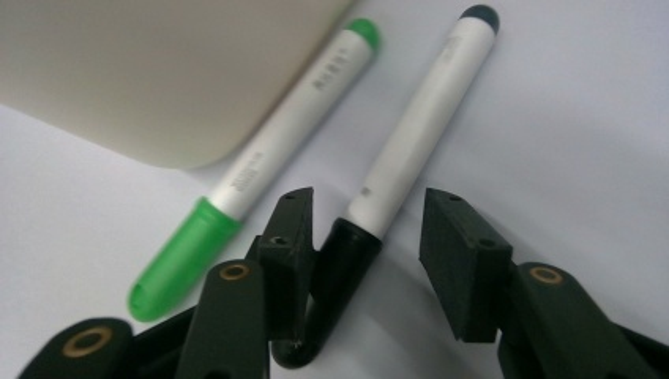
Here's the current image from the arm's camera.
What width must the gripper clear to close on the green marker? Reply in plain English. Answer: The green marker is roughly 14 millimetres across.
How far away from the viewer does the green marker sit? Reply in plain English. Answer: The depth at the green marker is 119 millimetres.
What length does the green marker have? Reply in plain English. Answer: The actual length of the green marker is close to 136 millimetres.
